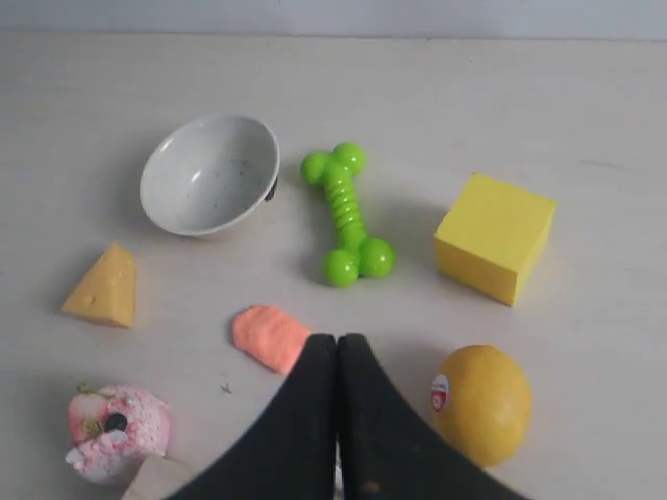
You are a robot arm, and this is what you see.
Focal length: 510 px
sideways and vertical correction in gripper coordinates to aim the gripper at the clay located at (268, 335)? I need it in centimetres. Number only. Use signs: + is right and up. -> (-4.8, -14.2)
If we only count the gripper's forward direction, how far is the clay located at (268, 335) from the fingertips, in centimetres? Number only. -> 24.3
